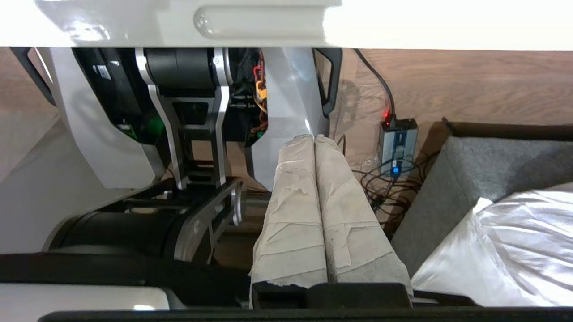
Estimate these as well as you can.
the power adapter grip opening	11 centimetres
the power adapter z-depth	81 centimetres
